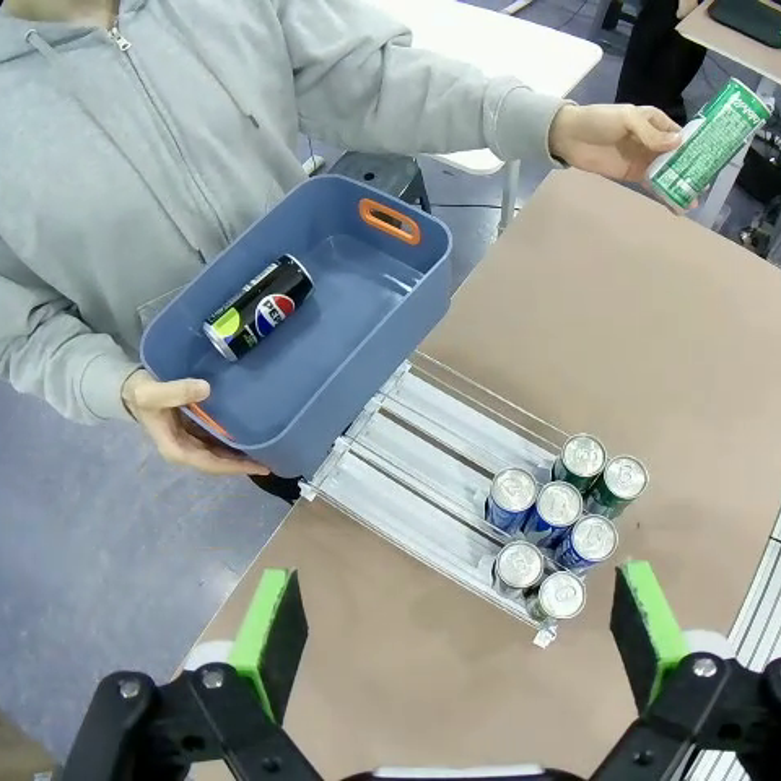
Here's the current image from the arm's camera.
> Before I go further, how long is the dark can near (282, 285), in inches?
4.6 in
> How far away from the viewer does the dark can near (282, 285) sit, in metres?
0.557 m
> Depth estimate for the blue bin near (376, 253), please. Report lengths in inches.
25.1 in
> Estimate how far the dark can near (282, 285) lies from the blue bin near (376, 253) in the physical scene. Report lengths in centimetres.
12.6 cm
